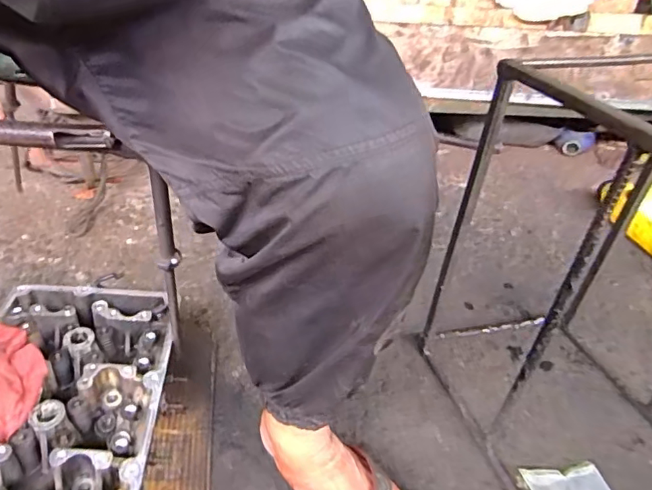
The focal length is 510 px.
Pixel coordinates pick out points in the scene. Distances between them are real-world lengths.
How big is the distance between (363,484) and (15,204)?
0.844 meters

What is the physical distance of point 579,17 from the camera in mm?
1258

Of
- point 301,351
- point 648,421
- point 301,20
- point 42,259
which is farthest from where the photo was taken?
point 42,259

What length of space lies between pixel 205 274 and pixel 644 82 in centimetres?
101.2

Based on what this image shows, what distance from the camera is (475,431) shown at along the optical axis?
685 mm

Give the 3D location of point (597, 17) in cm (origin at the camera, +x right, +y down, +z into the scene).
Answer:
(61.7, -53.4, 133.6)

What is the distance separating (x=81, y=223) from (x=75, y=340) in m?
0.443

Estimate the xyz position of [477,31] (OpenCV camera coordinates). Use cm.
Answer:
(30.6, -45.2, 115.6)

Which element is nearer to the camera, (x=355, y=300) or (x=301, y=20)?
(x=301, y=20)

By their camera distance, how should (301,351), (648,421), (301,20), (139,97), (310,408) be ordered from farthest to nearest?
(648,421), (310,408), (301,351), (139,97), (301,20)

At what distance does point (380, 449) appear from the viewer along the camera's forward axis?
2.110ft

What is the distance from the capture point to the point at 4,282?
2.529ft

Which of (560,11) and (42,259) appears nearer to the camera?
(42,259)

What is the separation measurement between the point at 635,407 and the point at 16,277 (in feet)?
3.094

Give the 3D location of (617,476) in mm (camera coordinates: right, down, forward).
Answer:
(335, 275, 681)

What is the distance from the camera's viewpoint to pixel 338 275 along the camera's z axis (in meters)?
0.329

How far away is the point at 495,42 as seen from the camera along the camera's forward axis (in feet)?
3.750

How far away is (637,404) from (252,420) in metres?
0.519

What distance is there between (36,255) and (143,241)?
7.47 inches

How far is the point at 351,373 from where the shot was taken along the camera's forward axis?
15.42 inches

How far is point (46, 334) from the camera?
0.585 meters

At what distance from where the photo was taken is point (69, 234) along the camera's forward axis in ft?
2.939

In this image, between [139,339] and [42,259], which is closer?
[139,339]
